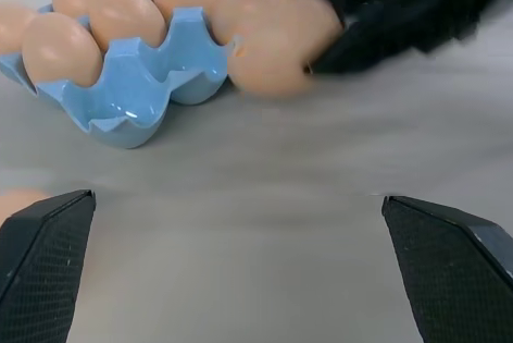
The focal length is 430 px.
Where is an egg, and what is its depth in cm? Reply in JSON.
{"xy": [59, 50], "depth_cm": 21.7}
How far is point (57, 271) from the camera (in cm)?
7.8
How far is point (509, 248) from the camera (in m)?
0.069
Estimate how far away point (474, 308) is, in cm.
6.9
